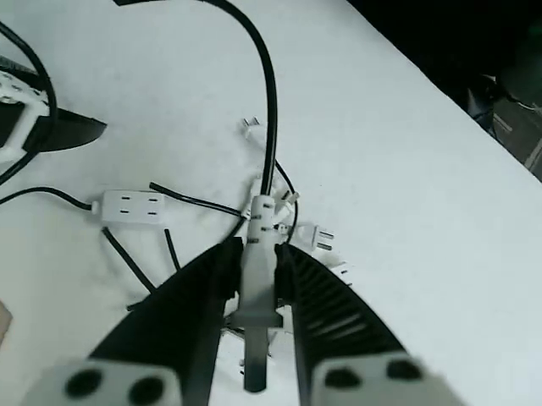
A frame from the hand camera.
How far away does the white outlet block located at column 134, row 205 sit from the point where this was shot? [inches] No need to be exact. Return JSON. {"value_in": 12}
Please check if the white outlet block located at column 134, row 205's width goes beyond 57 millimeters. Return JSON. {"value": false}
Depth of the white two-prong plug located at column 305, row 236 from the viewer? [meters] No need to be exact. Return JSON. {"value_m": 0.36}
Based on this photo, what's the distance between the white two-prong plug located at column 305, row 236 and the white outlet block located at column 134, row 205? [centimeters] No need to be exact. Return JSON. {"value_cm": 15}
